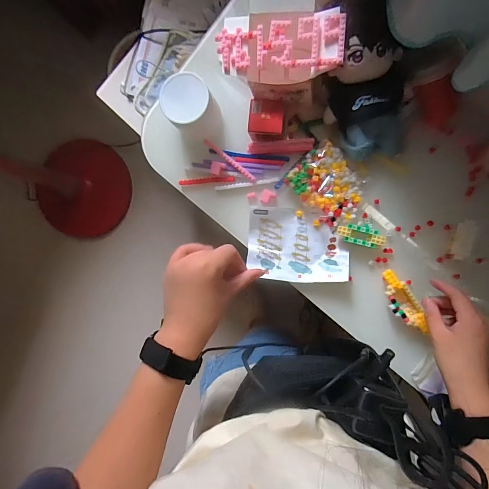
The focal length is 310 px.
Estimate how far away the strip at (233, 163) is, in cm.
52.3
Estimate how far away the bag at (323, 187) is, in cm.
49.6
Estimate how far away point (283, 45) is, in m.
0.410
